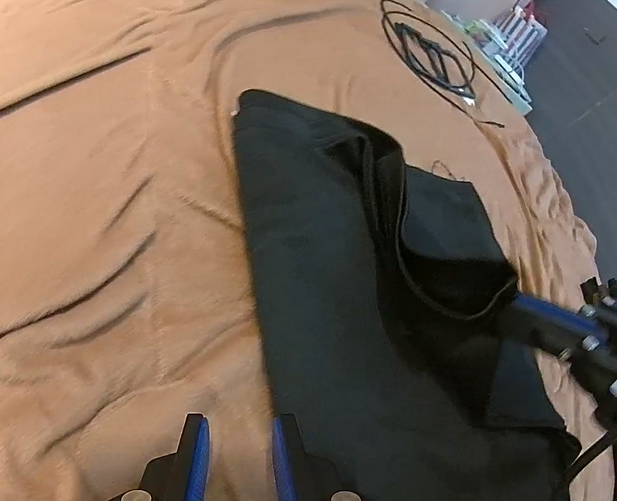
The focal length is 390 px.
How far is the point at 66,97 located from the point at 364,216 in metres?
0.175

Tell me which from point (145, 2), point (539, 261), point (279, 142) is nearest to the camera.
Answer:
point (279, 142)

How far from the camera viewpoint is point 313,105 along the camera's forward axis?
280 millimetres

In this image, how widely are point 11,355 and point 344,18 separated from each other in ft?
1.577

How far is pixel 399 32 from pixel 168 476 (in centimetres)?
59.7

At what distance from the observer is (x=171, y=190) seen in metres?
0.174

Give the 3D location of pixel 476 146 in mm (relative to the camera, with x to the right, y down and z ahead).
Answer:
(213, -136, 447)

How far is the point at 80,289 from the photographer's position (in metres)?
0.124

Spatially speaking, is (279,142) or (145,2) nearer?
(279,142)

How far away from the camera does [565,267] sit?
0.450 metres

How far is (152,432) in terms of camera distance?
114 millimetres

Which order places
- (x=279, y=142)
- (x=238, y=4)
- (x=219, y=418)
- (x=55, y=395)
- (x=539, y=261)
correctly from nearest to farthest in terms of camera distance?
(x=55, y=395), (x=219, y=418), (x=279, y=142), (x=238, y=4), (x=539, y=261)

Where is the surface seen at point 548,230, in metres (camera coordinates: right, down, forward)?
(0.331, -0.042, 0.463)

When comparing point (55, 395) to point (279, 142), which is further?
point (279, 142)

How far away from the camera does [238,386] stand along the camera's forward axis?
14.2 centimetres

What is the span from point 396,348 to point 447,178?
201mm

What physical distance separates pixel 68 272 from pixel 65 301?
0.013m

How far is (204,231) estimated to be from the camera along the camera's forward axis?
17.2 centimetres

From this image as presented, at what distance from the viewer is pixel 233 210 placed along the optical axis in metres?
0.188

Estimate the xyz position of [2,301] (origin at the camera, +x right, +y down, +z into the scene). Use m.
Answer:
(-0.106, 0.014, 0.105)

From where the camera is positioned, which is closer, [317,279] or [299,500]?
[299,500]

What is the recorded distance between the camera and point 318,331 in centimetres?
16.4

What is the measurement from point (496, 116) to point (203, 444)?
68.6 cm
